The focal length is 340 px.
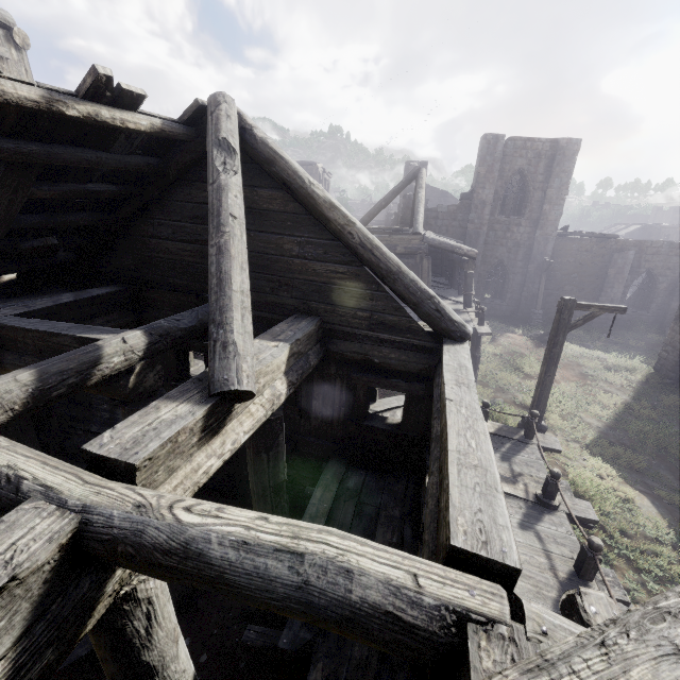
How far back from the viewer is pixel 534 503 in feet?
21.6

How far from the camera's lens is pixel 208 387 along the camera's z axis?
320 centimetres

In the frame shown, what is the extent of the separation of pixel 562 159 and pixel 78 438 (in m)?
28.5

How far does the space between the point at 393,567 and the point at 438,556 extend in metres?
0.70

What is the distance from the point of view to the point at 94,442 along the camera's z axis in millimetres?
2518

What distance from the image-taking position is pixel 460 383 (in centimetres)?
419

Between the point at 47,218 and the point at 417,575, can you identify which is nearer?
the point at 417,575

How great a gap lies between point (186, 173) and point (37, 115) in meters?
2.31

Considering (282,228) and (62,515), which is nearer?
(62,515)

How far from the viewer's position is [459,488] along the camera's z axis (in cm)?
239

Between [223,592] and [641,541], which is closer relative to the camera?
[223,592]

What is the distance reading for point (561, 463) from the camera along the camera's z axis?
9961 millimetres

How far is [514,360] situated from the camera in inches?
685

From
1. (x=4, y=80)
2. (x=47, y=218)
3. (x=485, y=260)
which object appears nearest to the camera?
(x=4, y=80)

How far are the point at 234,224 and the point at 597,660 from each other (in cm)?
432

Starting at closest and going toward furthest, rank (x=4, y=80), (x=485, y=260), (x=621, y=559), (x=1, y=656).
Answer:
(x=1, y=656)
(x=4, y=80)
(x=621, y=559)
(x=485, y=260)

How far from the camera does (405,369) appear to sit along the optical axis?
5.99 metres

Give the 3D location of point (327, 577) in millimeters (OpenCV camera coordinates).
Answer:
(-60, 1159, 1659)

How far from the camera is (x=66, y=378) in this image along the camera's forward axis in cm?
344

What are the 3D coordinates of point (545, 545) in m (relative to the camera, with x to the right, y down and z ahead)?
(3.44, 3.44, 5.69)

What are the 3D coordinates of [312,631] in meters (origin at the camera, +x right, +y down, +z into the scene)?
(-0.33, 3.57, 4.16)

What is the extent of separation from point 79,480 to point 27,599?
598mm

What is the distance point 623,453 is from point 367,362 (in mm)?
10669
